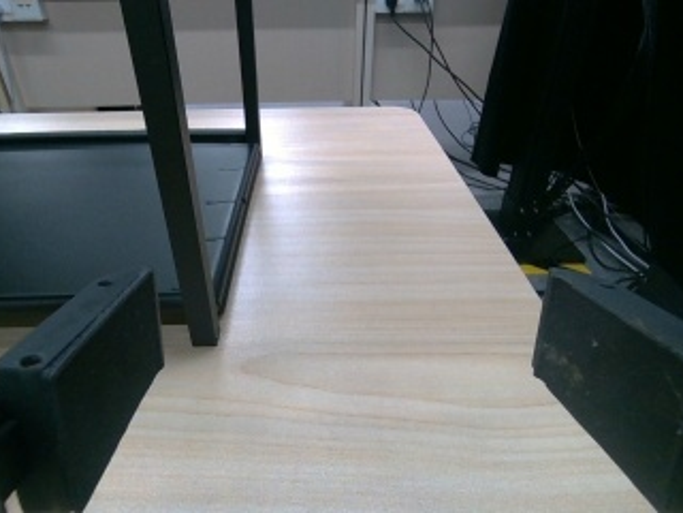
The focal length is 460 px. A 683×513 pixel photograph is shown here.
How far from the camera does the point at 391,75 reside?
1.420 meters

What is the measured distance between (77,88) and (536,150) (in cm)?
121.7

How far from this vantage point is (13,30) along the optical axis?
1.162 m

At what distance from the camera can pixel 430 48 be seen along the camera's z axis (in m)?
1.389

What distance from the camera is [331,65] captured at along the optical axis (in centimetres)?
137.9

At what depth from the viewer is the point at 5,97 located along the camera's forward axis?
4.037 ft

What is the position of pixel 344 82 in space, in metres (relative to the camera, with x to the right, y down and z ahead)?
(0.007, -0.525, 1.411)

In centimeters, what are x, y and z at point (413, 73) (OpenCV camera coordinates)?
(21.2, -55.0, 142.2)

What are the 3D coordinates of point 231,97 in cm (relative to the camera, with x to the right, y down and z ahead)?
(-33.8, -48.7, 140.2)

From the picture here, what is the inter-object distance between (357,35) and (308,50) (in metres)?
0.146

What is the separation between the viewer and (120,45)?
4.021ft

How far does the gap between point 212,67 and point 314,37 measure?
31.3 centimetres

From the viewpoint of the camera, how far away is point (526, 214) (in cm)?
108.8

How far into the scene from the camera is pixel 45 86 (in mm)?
1254

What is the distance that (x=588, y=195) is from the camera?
1175 mm
